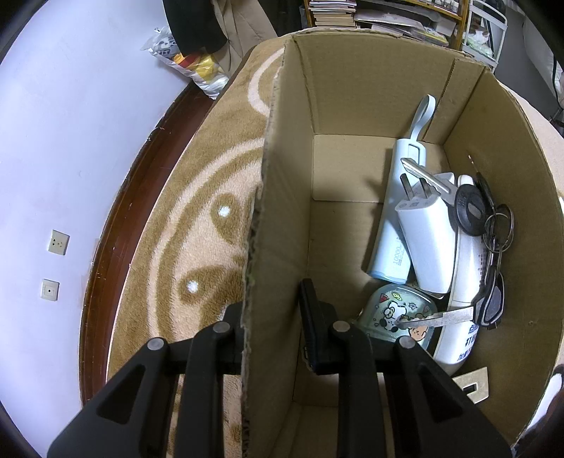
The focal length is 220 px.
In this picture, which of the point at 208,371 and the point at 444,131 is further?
the point at 444,131

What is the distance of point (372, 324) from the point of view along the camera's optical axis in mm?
114

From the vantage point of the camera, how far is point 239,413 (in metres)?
0.141

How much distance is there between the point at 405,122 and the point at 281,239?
152 millimetres

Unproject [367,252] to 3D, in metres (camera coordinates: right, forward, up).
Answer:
(0.065, 0.148, -0.016)

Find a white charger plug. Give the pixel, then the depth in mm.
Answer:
(426, 233), 98 mm

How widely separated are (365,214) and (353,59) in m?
0.113

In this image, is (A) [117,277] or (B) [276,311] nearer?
(B) [276,311]

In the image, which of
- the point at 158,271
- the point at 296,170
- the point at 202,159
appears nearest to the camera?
the point at 296,170

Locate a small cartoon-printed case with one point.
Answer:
(395, 315)

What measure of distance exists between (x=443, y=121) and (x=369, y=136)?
0.073 m

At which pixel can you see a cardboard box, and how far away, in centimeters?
[282,218], 8.5 centimeters

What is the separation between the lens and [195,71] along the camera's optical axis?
70.0cm

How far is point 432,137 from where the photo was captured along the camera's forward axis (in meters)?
0.150

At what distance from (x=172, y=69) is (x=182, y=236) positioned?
1.009 m

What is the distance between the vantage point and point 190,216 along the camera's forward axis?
211mm

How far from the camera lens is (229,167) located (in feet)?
0.710

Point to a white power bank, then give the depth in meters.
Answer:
(394, 226), 0.125 meters

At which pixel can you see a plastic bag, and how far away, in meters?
[190,60], 0.629 meters

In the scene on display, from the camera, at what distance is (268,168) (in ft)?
0.220

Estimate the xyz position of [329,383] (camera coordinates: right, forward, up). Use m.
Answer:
(0.037, 0.129, -0.113)

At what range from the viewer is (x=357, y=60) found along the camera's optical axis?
101 mm

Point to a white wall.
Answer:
[70,140]
